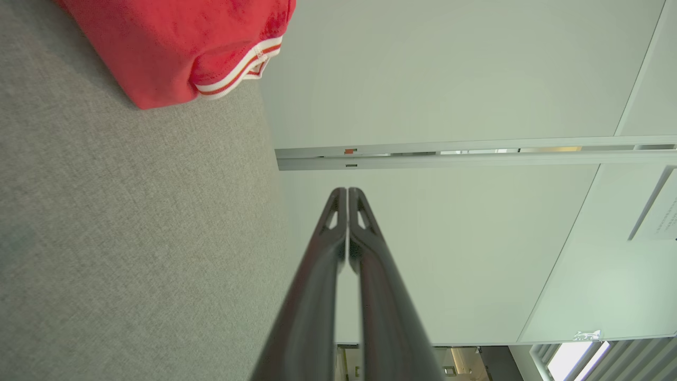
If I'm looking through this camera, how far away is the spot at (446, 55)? 62.2 centimeters
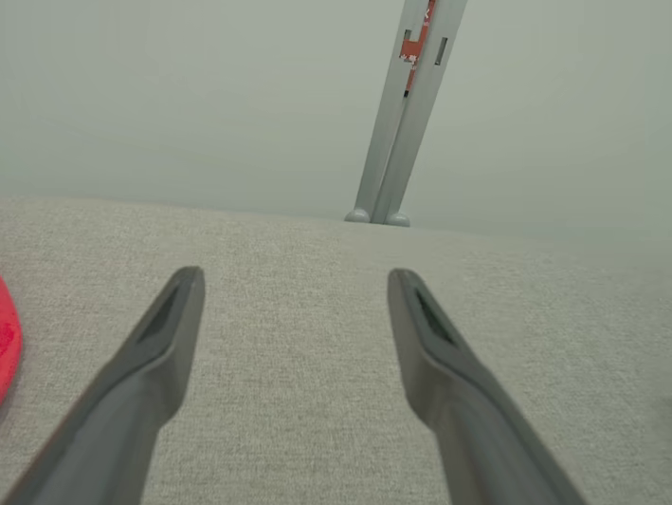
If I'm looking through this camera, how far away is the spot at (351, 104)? 65.0 centimeters
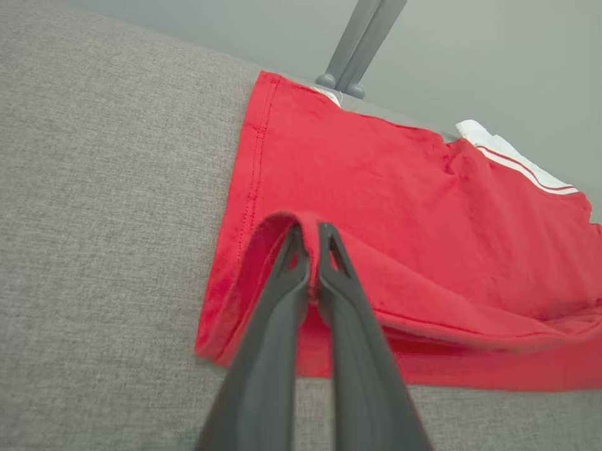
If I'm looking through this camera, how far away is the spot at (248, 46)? 54.3 centimeters
